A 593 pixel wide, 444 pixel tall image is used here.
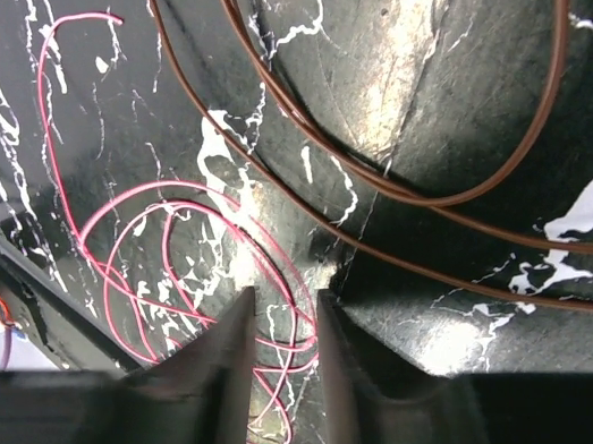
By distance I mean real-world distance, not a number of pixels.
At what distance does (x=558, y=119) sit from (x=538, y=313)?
4.8cm

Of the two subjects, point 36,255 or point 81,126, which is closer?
point 81,126

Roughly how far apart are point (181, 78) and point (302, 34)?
0.045m

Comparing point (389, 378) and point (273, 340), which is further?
point (273, 340)

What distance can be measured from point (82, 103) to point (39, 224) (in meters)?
0.136

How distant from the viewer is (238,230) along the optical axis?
161 millimetres

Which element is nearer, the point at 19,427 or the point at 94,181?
the point at 19,427

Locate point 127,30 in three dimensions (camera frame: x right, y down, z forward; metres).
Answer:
(-0.055, -0.062, 0.144)

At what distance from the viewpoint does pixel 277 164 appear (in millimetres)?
134

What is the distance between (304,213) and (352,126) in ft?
0.114

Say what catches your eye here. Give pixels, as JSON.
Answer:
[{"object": "thin brown cable", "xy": [378, 188]}]

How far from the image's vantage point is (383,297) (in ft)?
0.441

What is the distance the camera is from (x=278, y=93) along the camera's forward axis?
0.118 metres

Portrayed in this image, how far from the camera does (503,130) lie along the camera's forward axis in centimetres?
9.2

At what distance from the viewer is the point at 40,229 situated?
284mm

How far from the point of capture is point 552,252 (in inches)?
3.86

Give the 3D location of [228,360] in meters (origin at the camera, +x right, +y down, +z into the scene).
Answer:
(-0.013, 0.027, 0.085)

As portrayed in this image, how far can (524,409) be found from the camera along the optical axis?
0.104 ft
